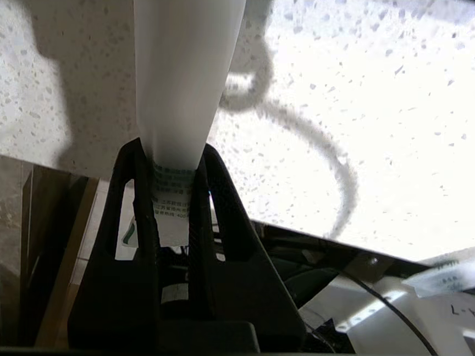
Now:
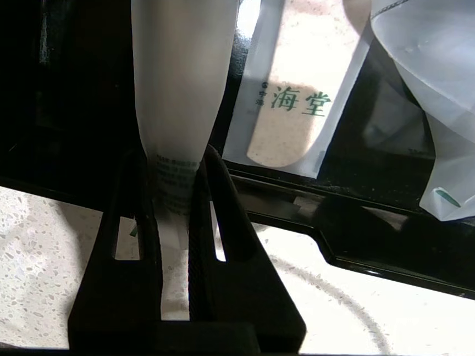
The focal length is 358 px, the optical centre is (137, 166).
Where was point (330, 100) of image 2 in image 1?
out of view
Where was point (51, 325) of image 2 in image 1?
[49, 128]
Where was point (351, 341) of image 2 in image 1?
[360, 134]
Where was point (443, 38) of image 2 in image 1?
out of view
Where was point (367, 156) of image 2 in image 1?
out of view
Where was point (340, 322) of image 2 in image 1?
[354, 110]
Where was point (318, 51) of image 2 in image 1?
out of view
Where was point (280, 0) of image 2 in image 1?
out of view
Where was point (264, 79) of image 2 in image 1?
out of view
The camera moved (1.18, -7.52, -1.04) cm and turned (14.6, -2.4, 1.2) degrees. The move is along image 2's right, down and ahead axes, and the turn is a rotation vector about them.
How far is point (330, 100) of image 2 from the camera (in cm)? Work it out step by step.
Same point in image 1: out of view, so can't triangulate
Depth by eye ≈ 12.9 cm
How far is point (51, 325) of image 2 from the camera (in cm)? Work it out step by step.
Same point in image 1: (49, 128)
Lens distortion: small
Without the rotation = (49, 128) rotated by (-14.6, 2.4, -1.2) degrees = (65, 221)
Parallax in y = 221 - 325 = -104 px
Pixels from centre = 221 - 166 = 55 px
Depth = (focal length × move down - pixels from centre × move ahead) / parallax = (358 × (-7.52) - 55 × (-1.04)) / (-104) = (-2692.16 - (-57.2)) / (-104) = -2634.96 / (-104) = 25.3 cm
